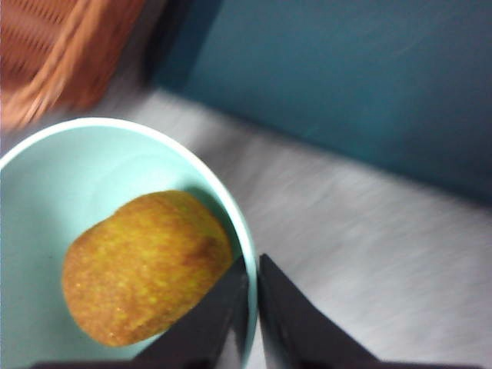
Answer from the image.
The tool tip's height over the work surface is 8 centimetres.
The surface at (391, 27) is 0 centimetres above the work surface.
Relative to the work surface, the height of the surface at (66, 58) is 6 centimetres.
